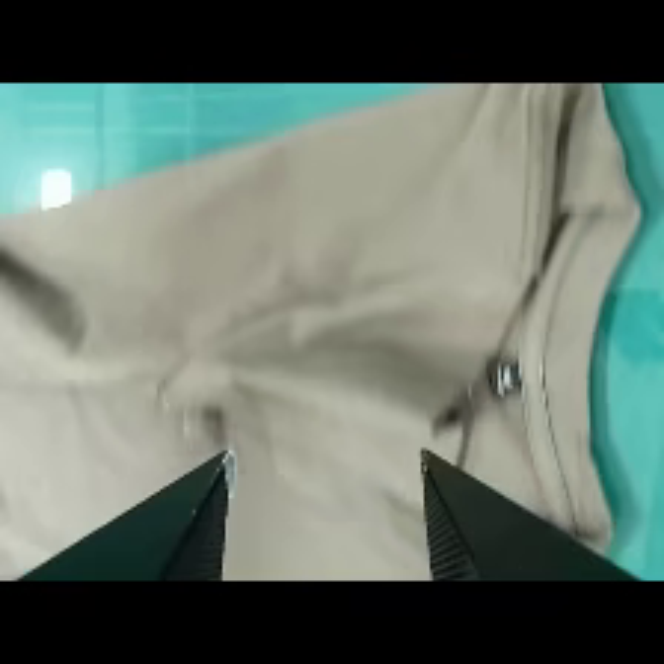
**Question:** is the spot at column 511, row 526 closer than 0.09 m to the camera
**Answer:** no

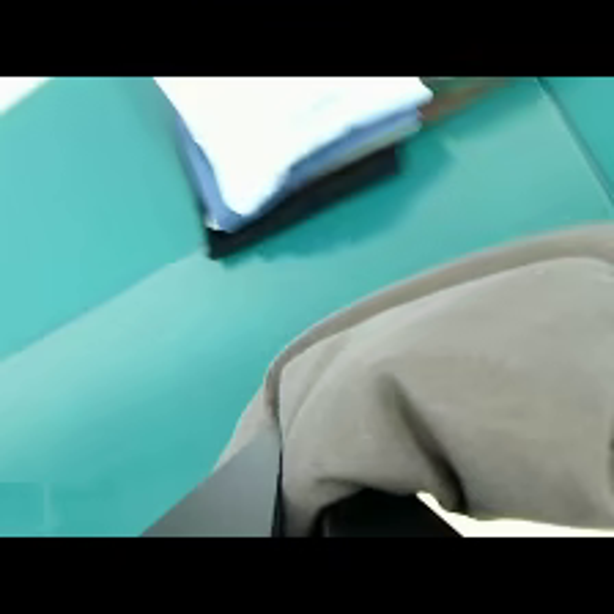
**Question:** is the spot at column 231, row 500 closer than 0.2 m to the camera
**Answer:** yes

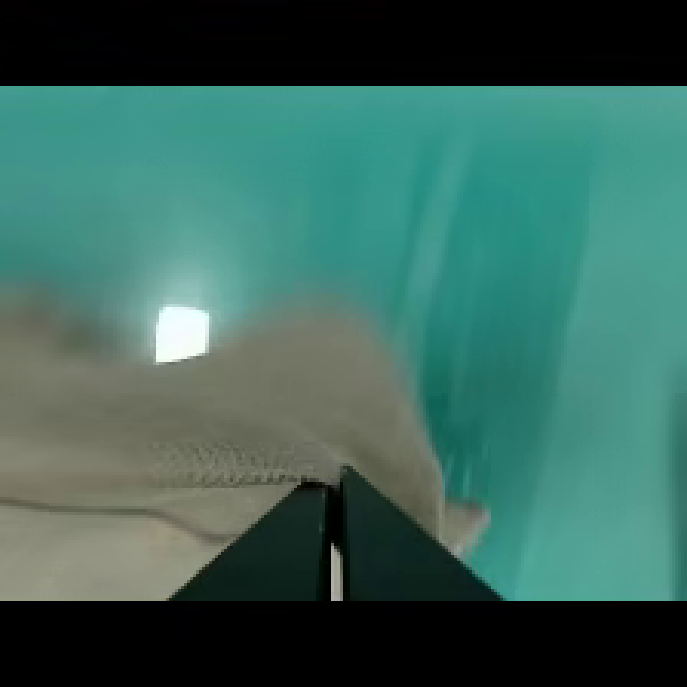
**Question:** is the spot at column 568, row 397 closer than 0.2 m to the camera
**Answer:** no

